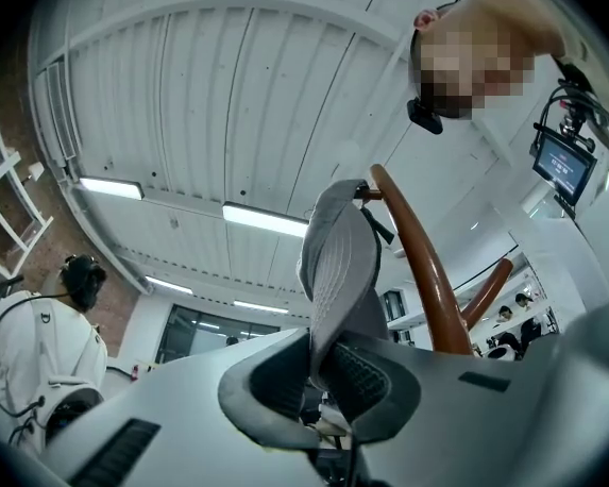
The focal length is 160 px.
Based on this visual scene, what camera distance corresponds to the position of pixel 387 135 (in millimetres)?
1134

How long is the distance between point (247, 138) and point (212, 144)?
35.4 cm

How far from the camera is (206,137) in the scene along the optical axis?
121.0cm

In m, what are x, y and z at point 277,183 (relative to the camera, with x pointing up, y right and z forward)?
(0.604, -0.268, 1.561)

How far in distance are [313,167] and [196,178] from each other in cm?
124.9

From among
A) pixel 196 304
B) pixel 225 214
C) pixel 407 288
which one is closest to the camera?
pixel 225 214

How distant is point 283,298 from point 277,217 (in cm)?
243.6

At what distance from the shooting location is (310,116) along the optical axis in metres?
1.099

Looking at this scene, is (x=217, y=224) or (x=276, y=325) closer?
(x=217, y=224)

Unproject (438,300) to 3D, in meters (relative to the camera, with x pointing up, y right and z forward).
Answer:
(-0.048, 0.115, 0.108)

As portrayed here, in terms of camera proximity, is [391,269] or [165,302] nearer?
[391,269]

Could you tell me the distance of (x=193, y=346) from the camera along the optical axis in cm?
352.8

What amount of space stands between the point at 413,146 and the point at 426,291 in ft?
5.360

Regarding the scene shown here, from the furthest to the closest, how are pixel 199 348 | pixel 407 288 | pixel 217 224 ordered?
1. pixel 407 288
2. pixel 199 348
3. pixel 217 224

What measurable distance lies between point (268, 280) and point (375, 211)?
2275 mm

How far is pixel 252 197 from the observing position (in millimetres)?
1688

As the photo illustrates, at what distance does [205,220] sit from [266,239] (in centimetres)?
85.6

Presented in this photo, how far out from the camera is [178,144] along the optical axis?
1.221 metres

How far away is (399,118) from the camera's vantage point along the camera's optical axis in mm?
1015

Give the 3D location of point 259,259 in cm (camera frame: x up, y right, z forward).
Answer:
(-26.3, -72.1, 253.7)

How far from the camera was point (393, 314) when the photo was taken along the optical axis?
589.1 centimetres

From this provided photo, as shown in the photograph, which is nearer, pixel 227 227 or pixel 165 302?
pixel 227 227

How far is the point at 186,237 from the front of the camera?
2.221 m
